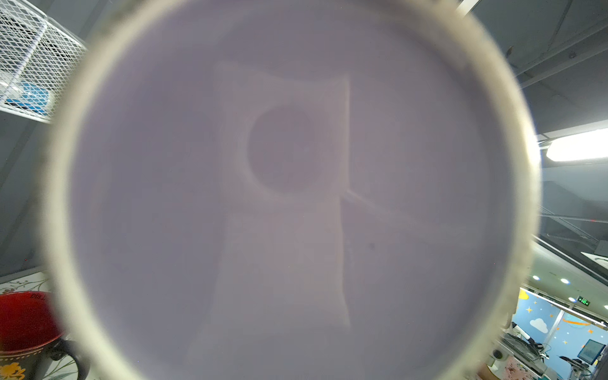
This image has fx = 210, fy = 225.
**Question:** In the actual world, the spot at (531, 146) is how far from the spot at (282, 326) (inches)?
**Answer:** 3.3 inches

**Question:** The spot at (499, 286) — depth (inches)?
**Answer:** 1.9 inches

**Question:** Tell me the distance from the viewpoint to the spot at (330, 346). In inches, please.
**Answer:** 2.2 inches

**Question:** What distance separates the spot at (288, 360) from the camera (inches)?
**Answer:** 2.2 inches

